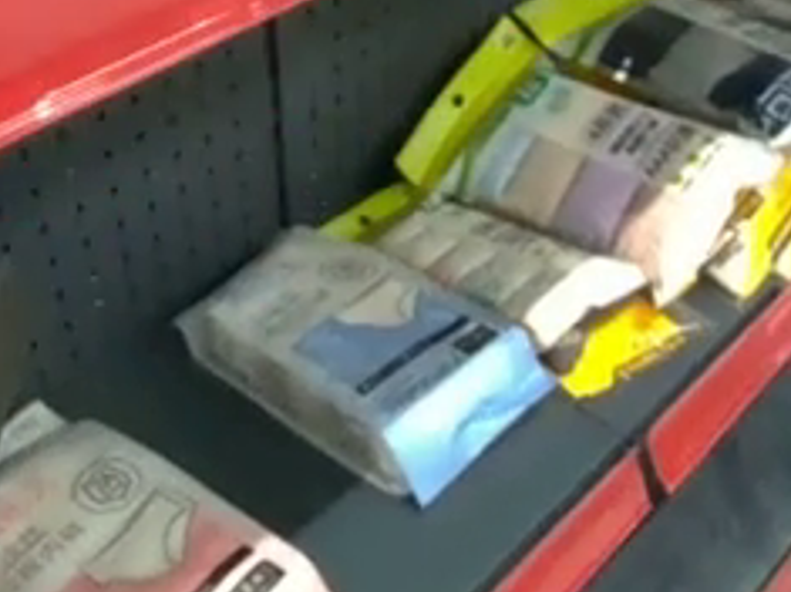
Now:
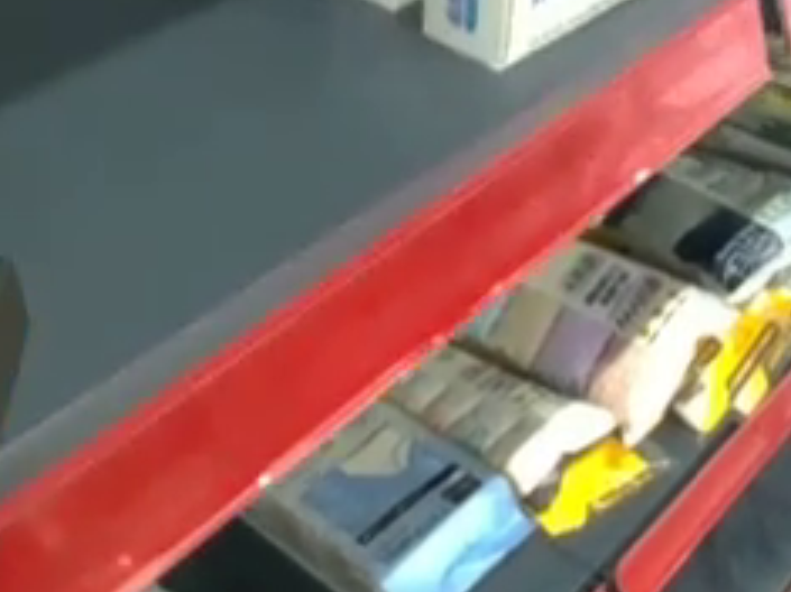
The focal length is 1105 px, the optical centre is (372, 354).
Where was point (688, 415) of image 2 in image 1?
[724, 278]
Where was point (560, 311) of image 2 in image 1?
[582, 163]
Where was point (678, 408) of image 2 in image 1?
[712, 271]
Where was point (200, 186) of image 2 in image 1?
out of view
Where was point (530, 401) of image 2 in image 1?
[550, 255]
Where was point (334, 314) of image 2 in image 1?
out of view
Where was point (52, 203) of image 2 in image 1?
out of view
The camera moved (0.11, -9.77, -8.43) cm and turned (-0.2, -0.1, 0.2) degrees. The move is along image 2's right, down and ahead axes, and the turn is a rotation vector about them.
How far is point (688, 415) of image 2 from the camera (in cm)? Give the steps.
In image 1: (724, 278)
Lens distortion: small
With the camera's turn undone = (724, 278) rotated by (0.2, 0.1, -0.2) degrees = (726, 273)
Shift in y = 273 - 415 = -142 px
Pixels from centre = 273 - 354 = -81 px
Depth = (focal length * move down - pixels from centre * move ahead) / shift = (1105 * (-9.77) - (-81) * (-8.43)) / (-142) = (-10795.85 - 682.83) / (-142) = -11478.68 / (-142) = 80.8 cm
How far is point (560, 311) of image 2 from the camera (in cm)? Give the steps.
In image 1: (582, 163)
Lens distortion: small
With the camera's turn undone = (582, 163) rotated by (0.2, 0.1, -0.2) degrees = (583, 158)
Shift in y = 158 - 311 = -153 px
Pixels from centre = 158 - 354 = -196 px
Depth = (focal length * move down - pixels from centre * move ahead) / shift = (1105 * (-9.77) - (-196) * (-8.43)) / (-153) = (-10795.85 - 1652.28) / (-153) = -12448.13 / (-153) = 81.4 cm
